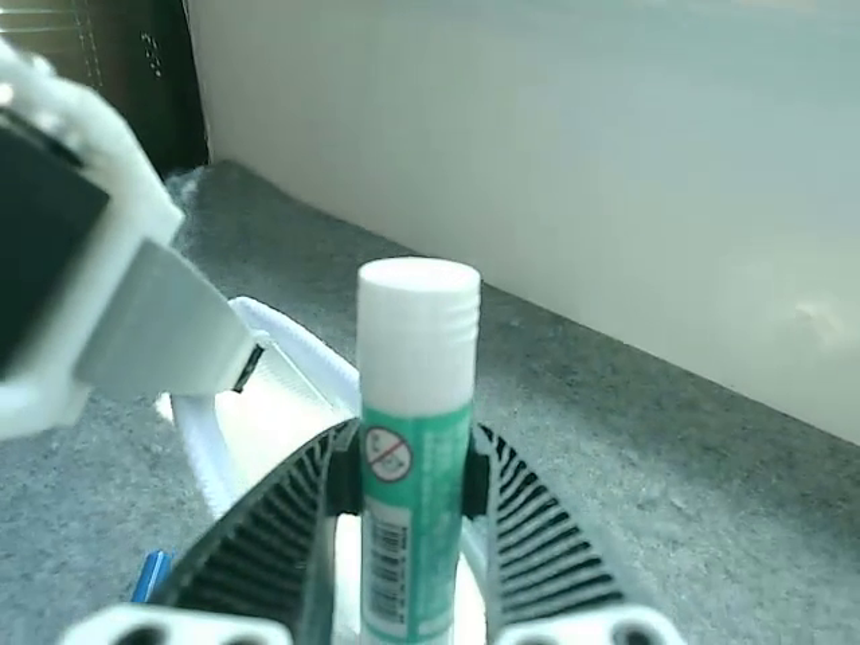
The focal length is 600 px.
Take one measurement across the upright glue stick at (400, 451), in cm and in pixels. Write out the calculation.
Physical size ≈ 2.0 cm
Endpoints: (362, 450), (465, 453)
Size in pixels = √((465 - 362)² + (453 - 450)²) = 103 px
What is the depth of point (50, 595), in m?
0.282
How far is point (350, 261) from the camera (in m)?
0.542
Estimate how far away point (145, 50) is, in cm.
62.0
